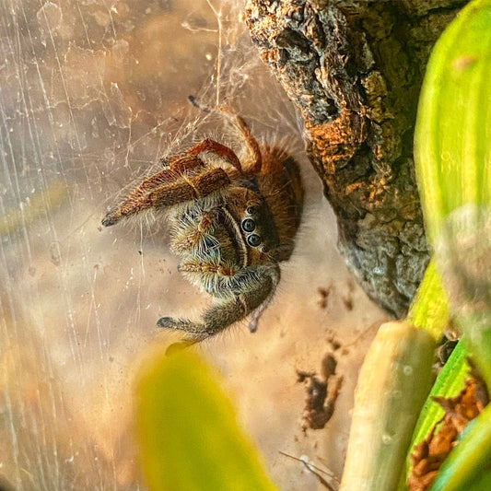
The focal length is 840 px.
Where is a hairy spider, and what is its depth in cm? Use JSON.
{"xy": [224, 225], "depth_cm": 6.5}
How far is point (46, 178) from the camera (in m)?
0.067
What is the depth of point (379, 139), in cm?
5.5
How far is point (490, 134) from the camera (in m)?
0.044
